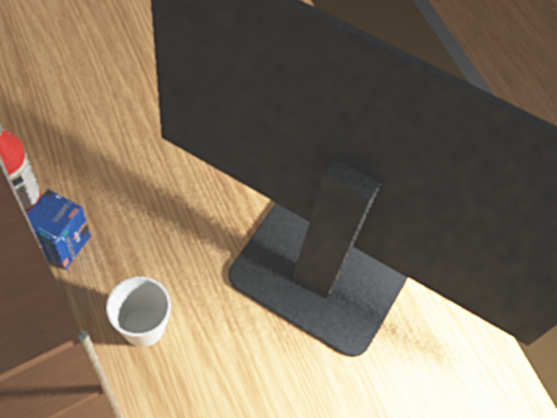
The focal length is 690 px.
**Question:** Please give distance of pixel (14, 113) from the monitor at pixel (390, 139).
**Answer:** Approximately 65.4 centimeters

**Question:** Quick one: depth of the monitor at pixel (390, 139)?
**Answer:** Approximately 67.8 centimeters

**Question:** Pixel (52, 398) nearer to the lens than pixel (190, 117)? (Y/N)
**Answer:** Y

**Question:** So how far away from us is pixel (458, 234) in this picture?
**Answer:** Approximately 73.5 centimeters

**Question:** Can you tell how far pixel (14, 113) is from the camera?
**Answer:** Approximately 106.6 centimeters

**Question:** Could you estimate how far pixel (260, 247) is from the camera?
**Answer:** Approximately 98.6 centimeters

